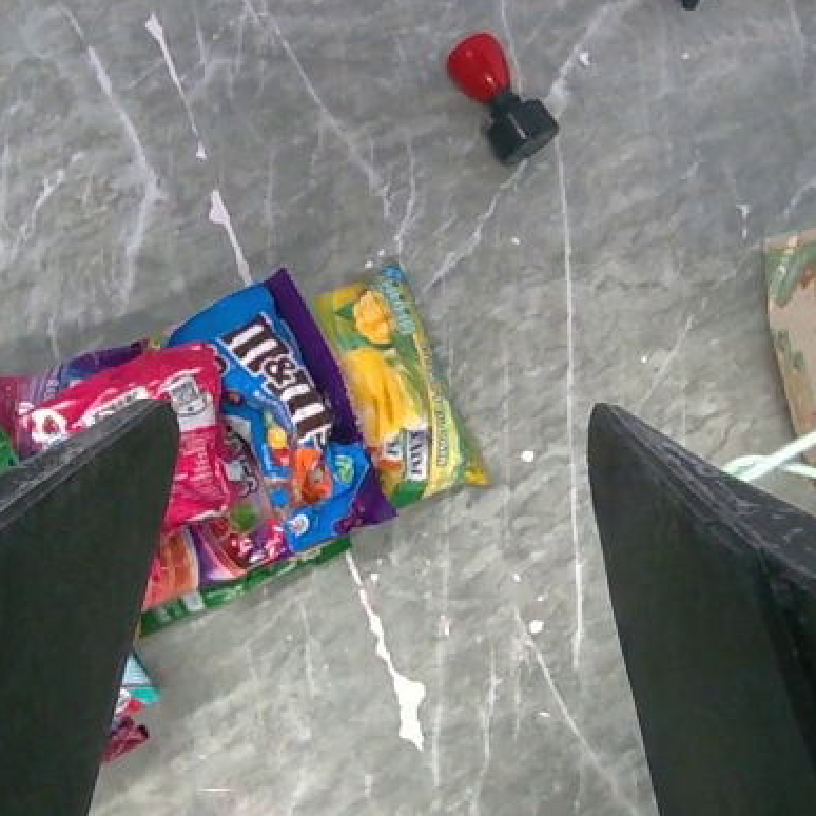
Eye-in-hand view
**Let me know the length of the yellow packet at (418, 439). Measure in meters. Return JSON.**
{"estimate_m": 0.119}

